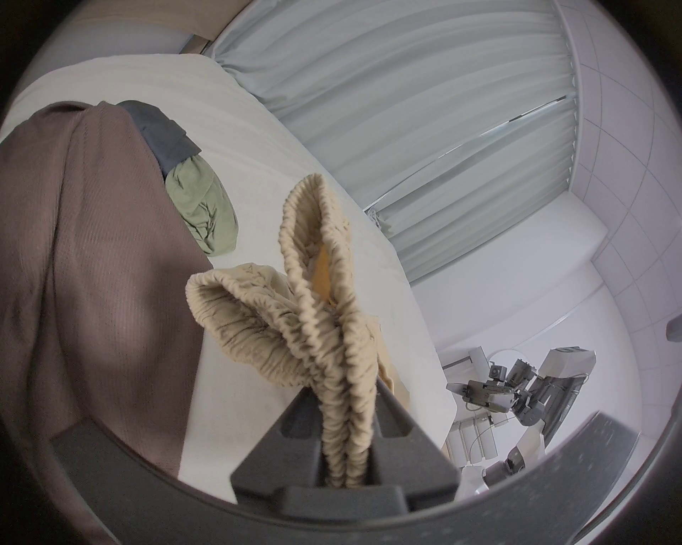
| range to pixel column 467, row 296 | 1.902 m. |
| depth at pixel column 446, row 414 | 0.635 m. |
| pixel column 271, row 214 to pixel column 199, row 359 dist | 0.286 m. |
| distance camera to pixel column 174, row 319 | 0.119 m. |
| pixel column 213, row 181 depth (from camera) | 0.200 m. |
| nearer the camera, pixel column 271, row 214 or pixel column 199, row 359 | Pixel column 199, row 359. |
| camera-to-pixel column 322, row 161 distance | 1.059 m. |
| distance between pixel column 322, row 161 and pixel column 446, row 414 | 1.538 m. |
